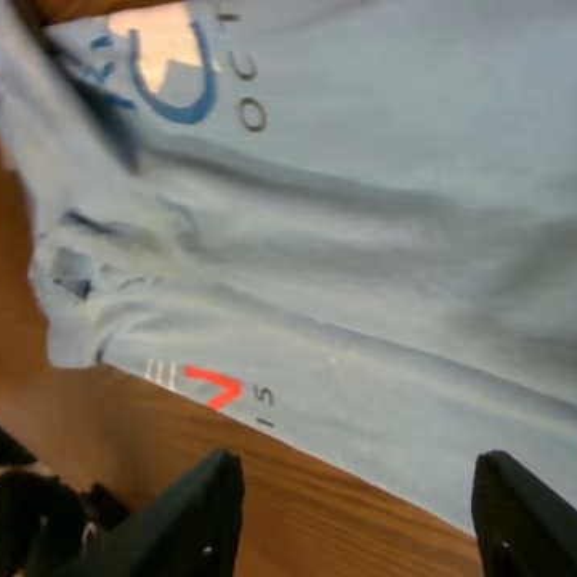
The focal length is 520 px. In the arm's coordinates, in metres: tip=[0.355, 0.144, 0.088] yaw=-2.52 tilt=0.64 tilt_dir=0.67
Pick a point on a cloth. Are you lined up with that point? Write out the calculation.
Cloth: pixel (380, 213)
Where the gripper would land if lowered vertically: (539, 289)
Error right in the image ≈ -0.058 m
Error up in the image ≈ 0.013 m
Image right, in the arm's axes = (cos(yaw), sin(yaw)) = (cos(-2.52), sin(-2.52)) = (-0.813, -0.582)
Image up, in the arm's axes = (-sin(yaw), cos(yaw)) = (0.582, -0.813)
Move = error right * image right + error up * image up = -0.058 * (-0.813, -0.582) + 0.013 * (0.582, -0.813) = (0.055, 0.023) m
Goal = tip + move = (0.355, 0.144) + (0.055, 0.023) = (0.410, 0.167) m
Length of the move = sqrt(0.055^2 + 0.023^2) = 0.060 m
Lined up (within 0.02 m)? 0.060 >= 0.02, so no
